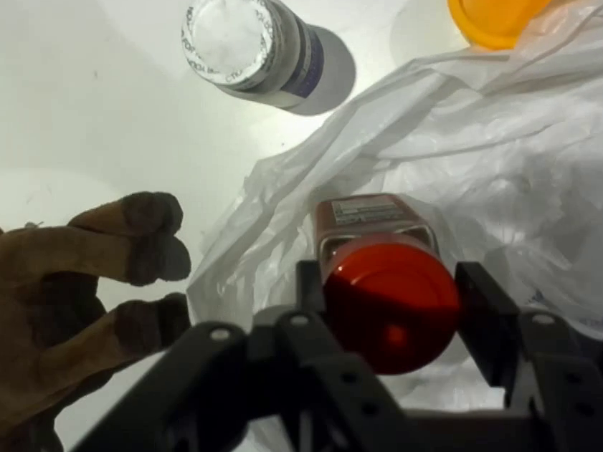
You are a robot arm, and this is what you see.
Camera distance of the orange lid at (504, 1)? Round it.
8 in

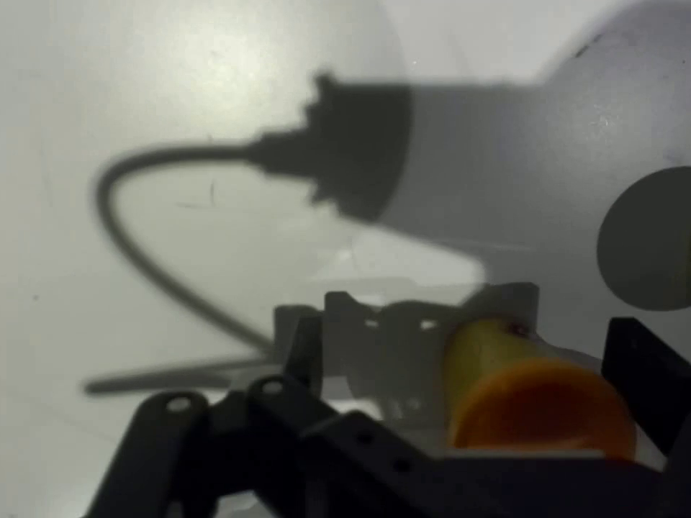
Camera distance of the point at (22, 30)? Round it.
7 in

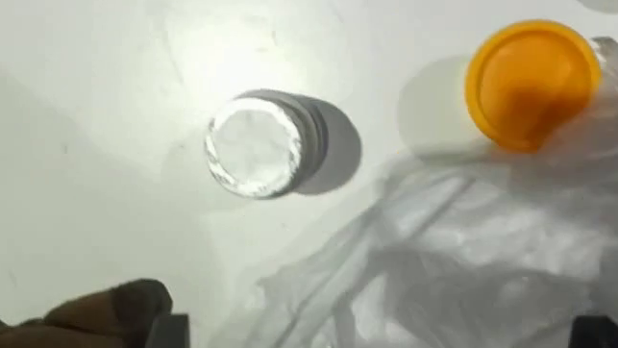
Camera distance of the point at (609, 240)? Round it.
13 in

